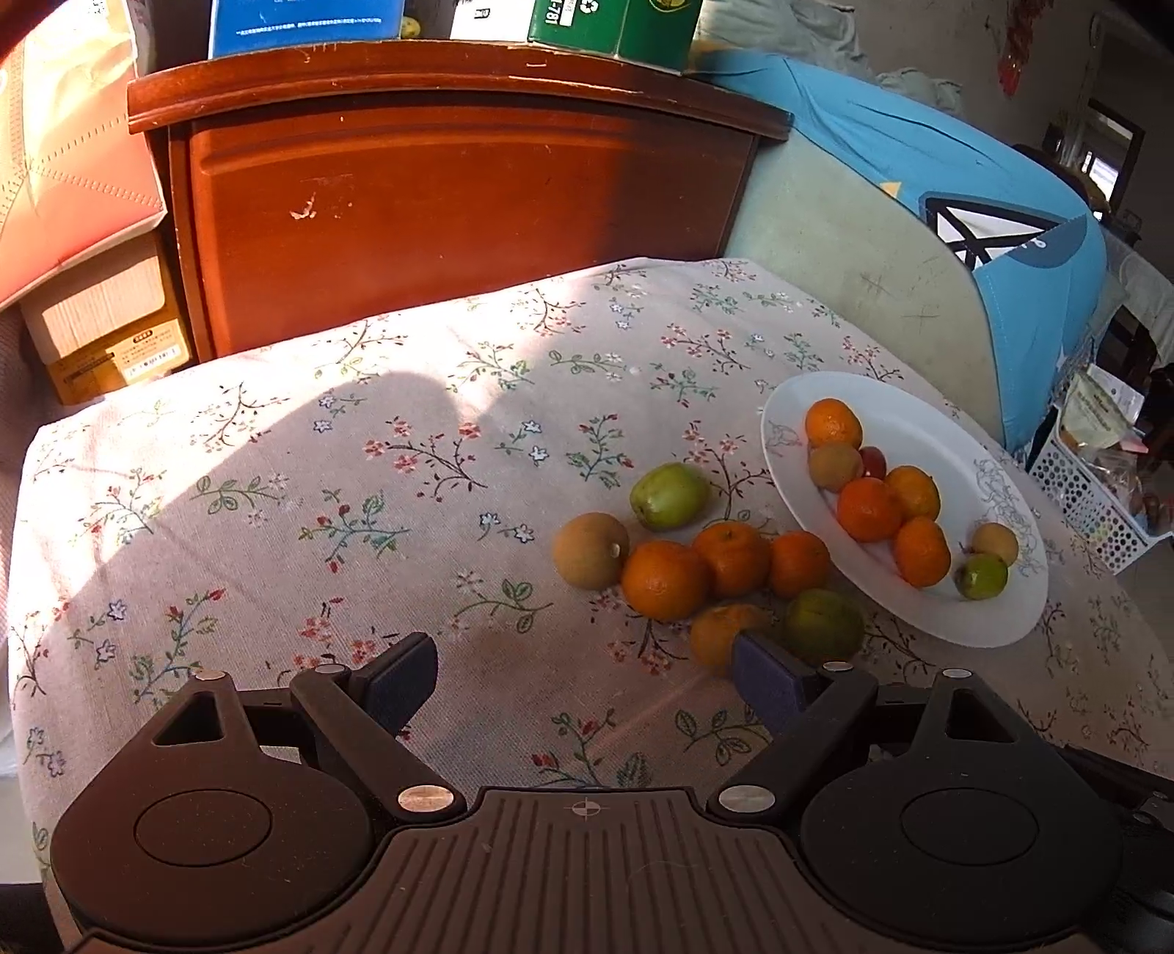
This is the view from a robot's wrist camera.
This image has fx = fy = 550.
In this image, the depth of the green fruit @ x=670, y=494 is roughly 22 centimetres.
Of the brown fruit @ x=833, y=465 and the white plate @ x=902, y=425, the one in front from the camera's view is the brown fruit.
The green fruit @ x=670, y=494 is roughly 3 centimetres across.
